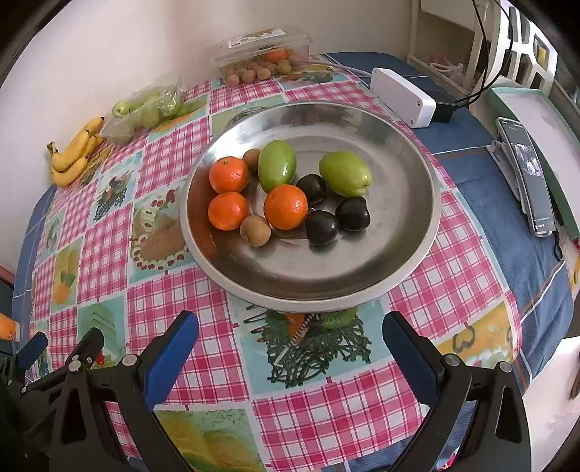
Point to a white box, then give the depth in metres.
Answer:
(402, 96), 0.214 metres

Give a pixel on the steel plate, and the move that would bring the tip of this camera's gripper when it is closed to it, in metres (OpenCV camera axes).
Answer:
(399,203), offset (0.101, -0.079, 0.056)

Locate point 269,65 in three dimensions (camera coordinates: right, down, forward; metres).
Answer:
(-0.036, -0.345, 0.313)

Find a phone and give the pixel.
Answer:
(529, 174)

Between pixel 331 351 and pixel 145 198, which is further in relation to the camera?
pixel 145 198

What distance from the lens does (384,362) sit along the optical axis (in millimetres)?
138

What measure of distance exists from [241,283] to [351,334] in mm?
89

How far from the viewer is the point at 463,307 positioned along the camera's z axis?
5.54 inches

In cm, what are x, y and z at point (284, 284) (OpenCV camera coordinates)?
(-0.3, 2.7, 16.7)

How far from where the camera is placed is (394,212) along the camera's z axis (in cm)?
18.4

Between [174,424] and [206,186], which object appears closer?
[174,424]

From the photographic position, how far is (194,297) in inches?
7.10

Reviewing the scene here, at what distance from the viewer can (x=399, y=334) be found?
8.5 cm

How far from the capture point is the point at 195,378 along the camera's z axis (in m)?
0.151

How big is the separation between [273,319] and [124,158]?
0.376 meters

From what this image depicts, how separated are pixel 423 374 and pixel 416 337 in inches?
0.70

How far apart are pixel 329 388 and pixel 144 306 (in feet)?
0.606

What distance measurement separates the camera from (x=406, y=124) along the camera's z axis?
9.23 inches

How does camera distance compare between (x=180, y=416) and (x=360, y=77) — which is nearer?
(x=180, y=416)

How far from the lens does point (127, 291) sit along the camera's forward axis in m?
0.193
